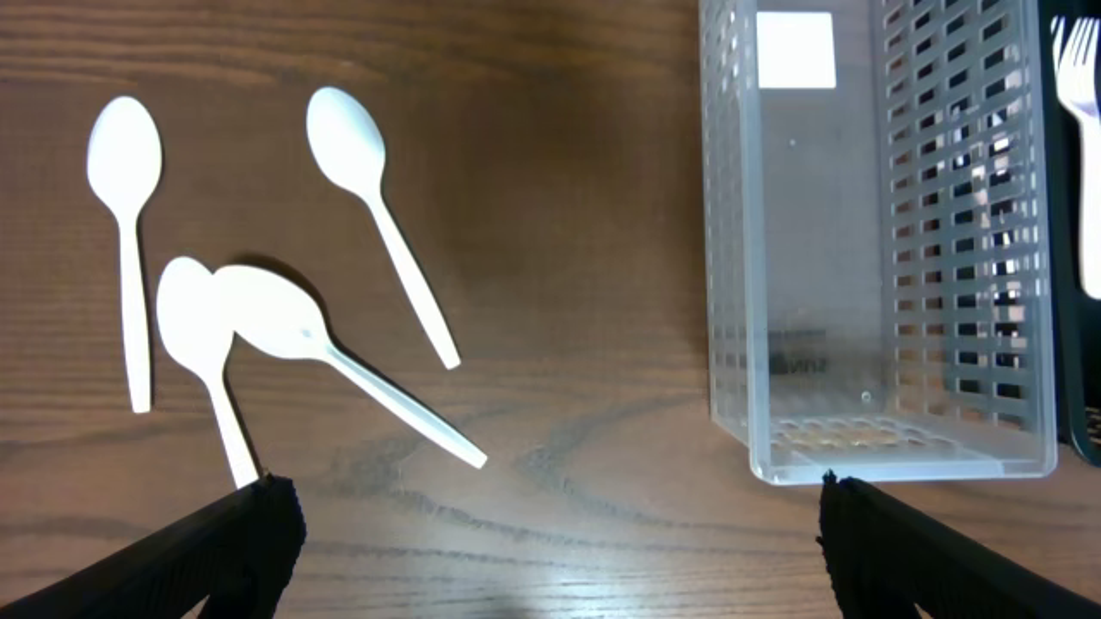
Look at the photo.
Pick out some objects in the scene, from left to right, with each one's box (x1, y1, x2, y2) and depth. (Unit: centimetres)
1. white plastic spoon: [88, 96, 162, 413], 29.5 cm
2. white plastic spoon: [157, 258, 258, 488], 29.2 cm
3. white plastic spoon: [213, 265, 487, 468], 29.3 cm
4. white plastic spoon: [306, 88, 459, 370], 30.2 cm
5. white plastic basket: [700, 0, 1056, 485], 31.7 cm

